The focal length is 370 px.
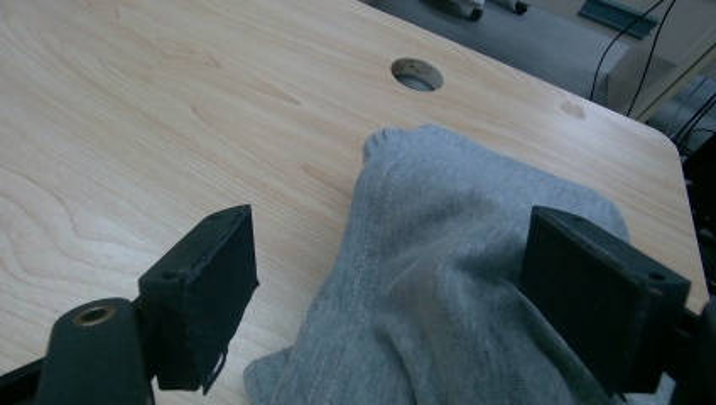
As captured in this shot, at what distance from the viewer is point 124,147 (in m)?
0.224

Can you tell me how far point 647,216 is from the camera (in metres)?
0.280

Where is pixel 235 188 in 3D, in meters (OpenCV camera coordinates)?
(-0.074, -0.008, 0.223)

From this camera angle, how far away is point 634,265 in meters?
0.065

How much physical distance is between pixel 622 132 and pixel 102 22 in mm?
464

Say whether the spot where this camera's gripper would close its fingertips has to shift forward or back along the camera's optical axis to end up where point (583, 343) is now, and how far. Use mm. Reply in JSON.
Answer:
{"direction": "back", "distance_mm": 40}

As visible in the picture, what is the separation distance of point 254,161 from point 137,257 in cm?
8.8

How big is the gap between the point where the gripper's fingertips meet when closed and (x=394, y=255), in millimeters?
15

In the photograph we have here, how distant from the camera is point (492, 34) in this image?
1.712 m

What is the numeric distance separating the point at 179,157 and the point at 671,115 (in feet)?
5.808

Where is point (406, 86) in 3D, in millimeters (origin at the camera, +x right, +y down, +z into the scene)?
(43, -100, 318)

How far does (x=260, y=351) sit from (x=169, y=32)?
0.882ft

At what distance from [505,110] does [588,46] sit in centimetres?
195.6

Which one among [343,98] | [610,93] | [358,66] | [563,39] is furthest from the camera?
[563,39]

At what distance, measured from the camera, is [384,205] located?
0.129 meters

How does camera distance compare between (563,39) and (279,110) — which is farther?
(563,39)

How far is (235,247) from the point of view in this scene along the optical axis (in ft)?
0.272

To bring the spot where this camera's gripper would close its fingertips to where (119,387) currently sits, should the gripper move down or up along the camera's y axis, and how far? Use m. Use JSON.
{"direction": "down", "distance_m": 0.017}

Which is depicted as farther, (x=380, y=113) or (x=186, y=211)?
(x=380, y=113)

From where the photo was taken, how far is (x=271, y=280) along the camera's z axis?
19.3cm

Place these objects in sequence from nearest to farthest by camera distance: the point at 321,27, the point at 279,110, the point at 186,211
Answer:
1. the point at 186,211
2. the point at 279,110
3. the point at 321,27

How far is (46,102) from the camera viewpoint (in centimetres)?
23.3

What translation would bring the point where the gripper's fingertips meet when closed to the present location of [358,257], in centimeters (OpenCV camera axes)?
(-0.8, 1.5, 2.9)

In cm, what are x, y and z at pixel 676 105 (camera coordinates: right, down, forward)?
(124.2, -37.6, 141.7)

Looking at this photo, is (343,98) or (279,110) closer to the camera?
(279,110)

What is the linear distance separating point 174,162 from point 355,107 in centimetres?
13.8

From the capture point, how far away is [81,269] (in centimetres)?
17.8
